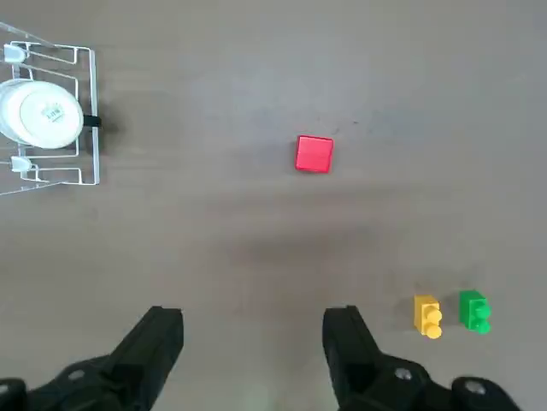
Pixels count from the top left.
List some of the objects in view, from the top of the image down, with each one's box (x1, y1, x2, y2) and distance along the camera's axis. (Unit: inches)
1. white wire rack: [0, 22, 100, 195], 21.8 in
2. red cube: [295, 135, 334, 173], 19.6 in
3. green toy brick: [460, 290, 491, 334], 23.0 in
4. yellow toy brick: [415, 295, 442, 339], 23.3 in

